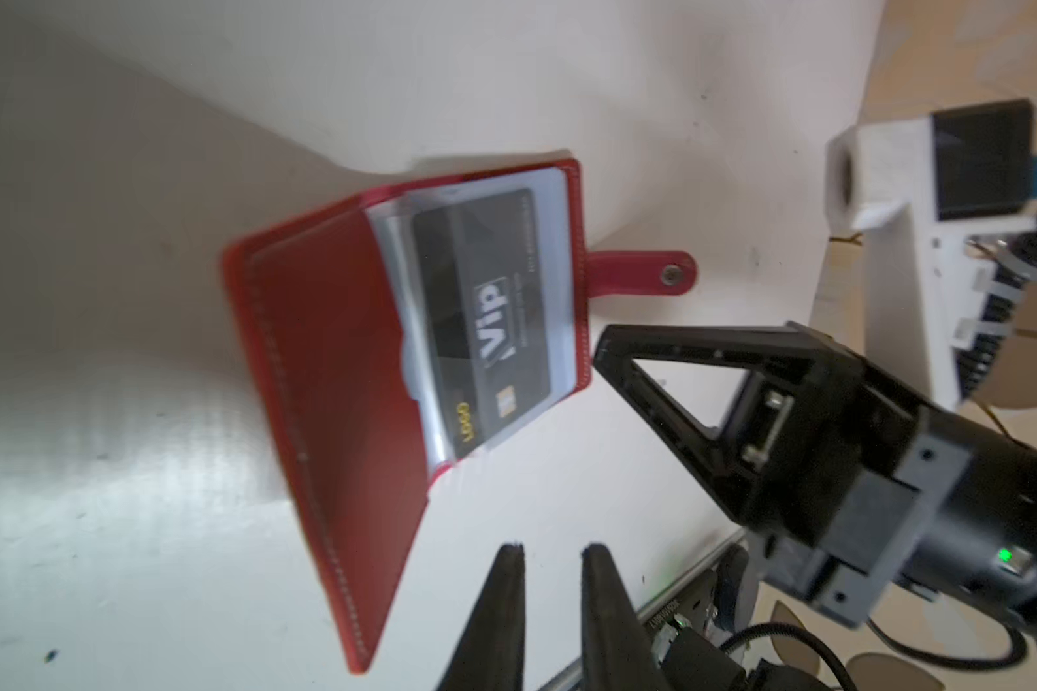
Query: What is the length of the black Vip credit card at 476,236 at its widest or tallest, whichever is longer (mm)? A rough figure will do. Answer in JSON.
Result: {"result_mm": 89}
